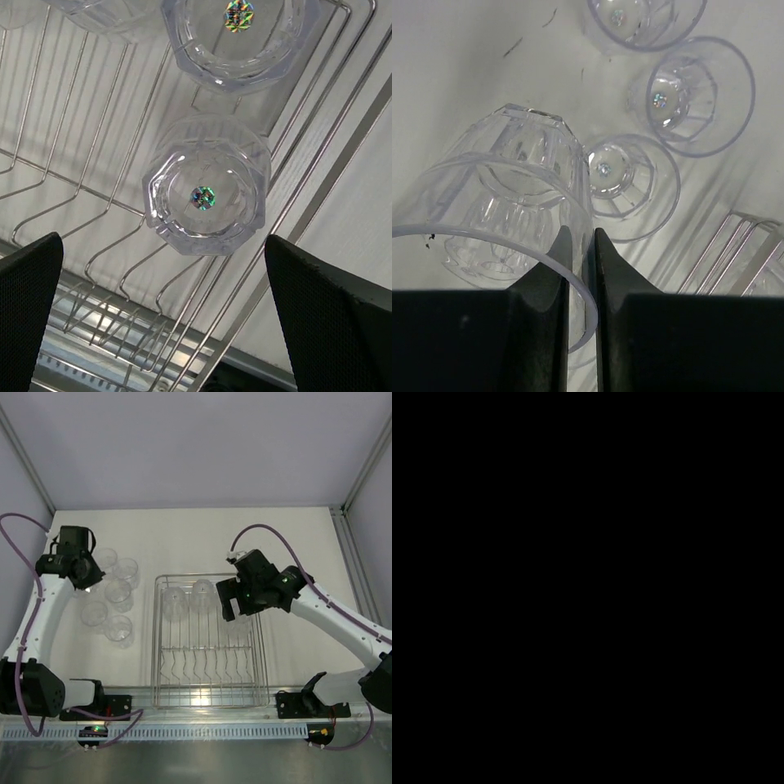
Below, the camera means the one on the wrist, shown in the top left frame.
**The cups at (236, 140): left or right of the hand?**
right

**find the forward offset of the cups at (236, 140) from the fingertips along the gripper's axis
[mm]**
53 millimetres

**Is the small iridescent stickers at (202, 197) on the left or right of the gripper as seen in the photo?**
right

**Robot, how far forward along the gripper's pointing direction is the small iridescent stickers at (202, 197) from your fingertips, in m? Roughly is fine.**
0.03 metres

